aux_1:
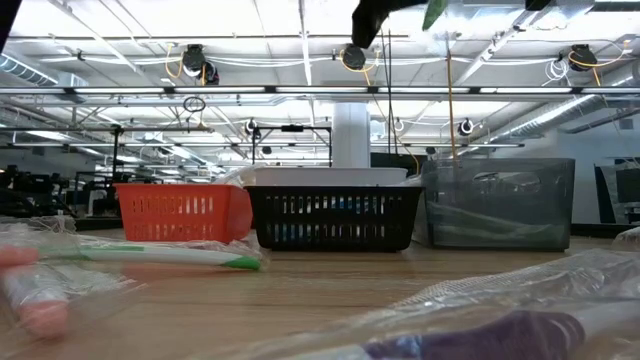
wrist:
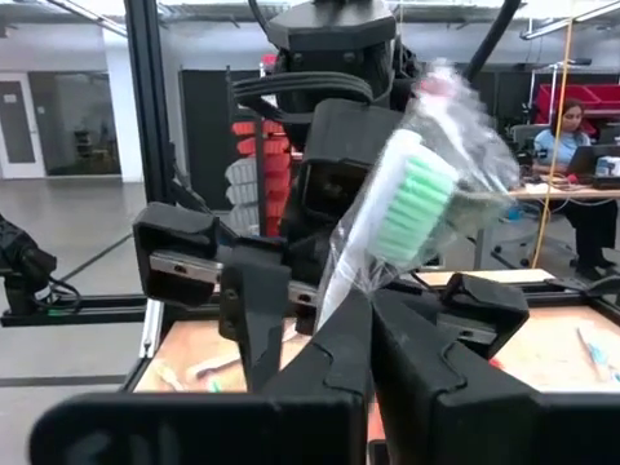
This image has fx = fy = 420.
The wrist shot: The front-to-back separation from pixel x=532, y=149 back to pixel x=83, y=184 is 2.52 meters.
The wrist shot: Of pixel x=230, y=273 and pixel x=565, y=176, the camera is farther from pixel x=565, y=176.
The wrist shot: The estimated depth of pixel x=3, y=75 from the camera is 4.69 meters.
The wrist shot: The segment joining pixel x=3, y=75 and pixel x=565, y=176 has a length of 5.60 meters.
